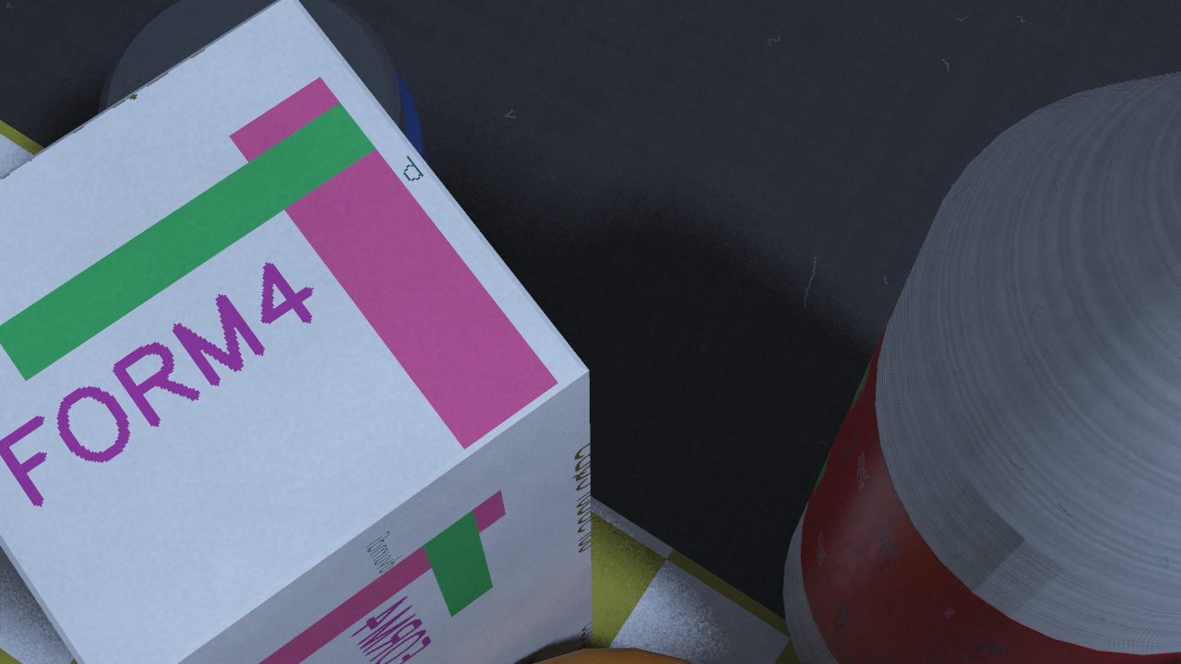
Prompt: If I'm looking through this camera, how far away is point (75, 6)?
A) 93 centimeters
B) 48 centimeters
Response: B

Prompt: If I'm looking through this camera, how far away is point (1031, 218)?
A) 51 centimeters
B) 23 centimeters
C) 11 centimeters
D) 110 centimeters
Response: B

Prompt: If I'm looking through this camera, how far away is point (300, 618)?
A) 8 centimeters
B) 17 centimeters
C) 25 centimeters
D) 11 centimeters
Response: C

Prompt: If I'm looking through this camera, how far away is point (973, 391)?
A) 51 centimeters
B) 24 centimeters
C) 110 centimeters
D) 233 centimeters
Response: B

